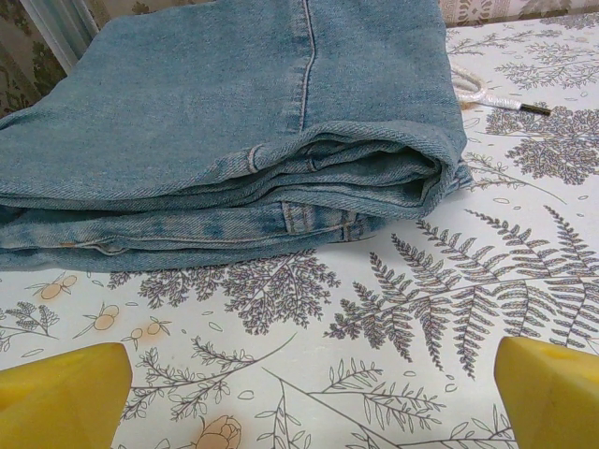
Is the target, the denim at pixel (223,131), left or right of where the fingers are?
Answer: Left, I think.
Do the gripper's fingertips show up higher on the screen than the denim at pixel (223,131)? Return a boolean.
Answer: False.
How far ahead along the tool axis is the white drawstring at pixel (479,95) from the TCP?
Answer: About 21.8 centimeters.
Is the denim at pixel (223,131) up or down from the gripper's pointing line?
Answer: Shift up.
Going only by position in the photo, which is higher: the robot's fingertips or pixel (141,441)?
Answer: The robot's fingertips are higher in the photo.
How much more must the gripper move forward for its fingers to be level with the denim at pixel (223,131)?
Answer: Close to 16.5 centimeters.
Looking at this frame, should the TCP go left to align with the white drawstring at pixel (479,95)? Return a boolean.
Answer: False
